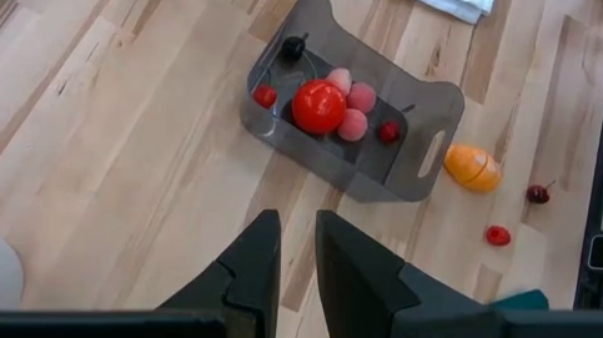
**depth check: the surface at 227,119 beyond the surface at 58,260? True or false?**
True.

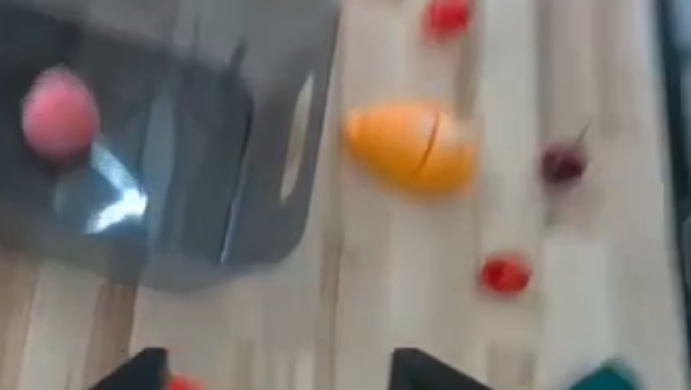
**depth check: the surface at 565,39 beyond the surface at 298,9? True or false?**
True.

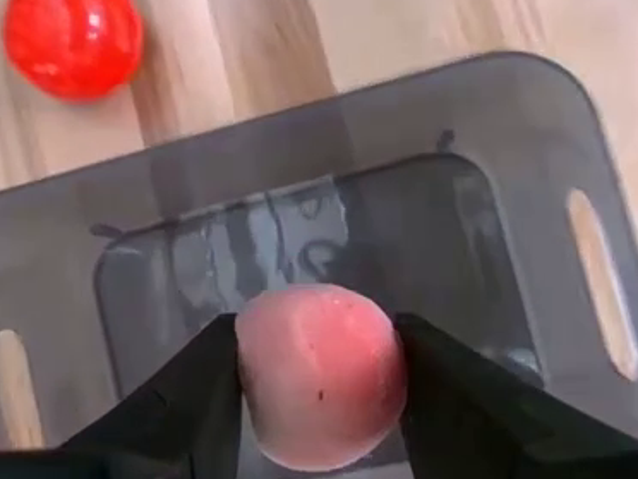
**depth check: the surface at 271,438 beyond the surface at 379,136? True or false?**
False.

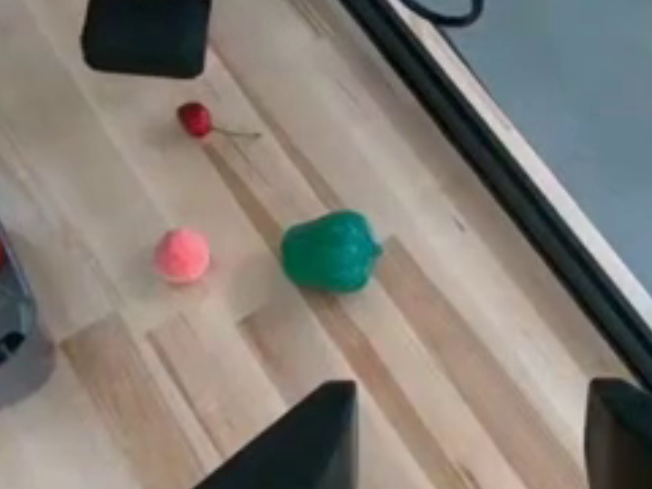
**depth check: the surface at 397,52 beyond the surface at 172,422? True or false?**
True.

